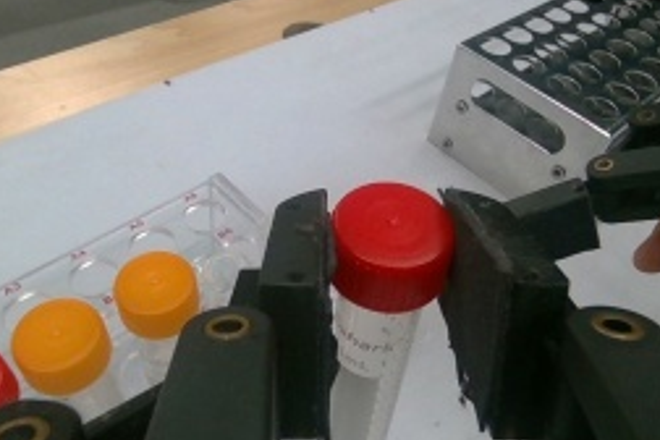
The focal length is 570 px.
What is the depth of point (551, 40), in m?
0.345
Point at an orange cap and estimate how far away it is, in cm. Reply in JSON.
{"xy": [58, 339], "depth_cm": 13.1}
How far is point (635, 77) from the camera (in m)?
0.329
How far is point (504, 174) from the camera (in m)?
0.352
